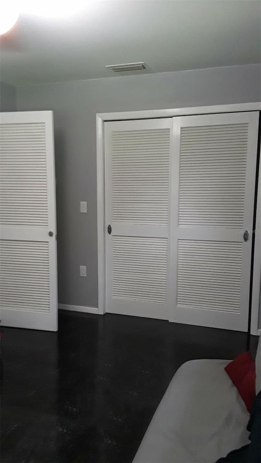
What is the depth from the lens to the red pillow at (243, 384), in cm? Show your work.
Opposite edges: (225, 366), (250, 411)
True size across the line of sight ≈ 24.3 cm
Size in the image = sqrt((250 - 225)^2 + (411 - 366)^2) = 51 px
Focal length ≈ 350 px
Depth = focal length * true size / size in the image = 350 * 24.3 / 51 = 166.8 cm
